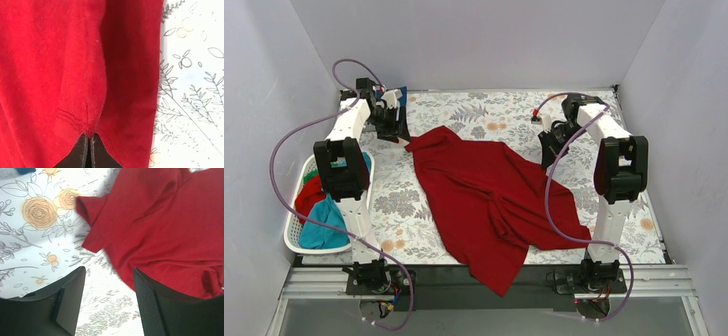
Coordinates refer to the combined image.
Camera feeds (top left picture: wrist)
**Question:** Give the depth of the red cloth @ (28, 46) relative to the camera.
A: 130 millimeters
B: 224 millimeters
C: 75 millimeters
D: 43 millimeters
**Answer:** B

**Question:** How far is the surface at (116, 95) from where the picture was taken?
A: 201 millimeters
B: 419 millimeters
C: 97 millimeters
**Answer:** A

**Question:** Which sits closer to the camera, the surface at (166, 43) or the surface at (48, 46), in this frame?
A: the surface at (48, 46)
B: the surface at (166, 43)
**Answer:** B

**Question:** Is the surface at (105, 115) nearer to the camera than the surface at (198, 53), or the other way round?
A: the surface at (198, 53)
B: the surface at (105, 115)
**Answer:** A

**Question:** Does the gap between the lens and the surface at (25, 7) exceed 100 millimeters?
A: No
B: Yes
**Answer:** B

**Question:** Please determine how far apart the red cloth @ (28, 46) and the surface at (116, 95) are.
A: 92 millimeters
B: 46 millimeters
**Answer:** A

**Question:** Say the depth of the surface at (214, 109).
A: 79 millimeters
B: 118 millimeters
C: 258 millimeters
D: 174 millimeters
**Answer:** D

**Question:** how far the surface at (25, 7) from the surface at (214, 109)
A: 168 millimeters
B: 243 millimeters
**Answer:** A

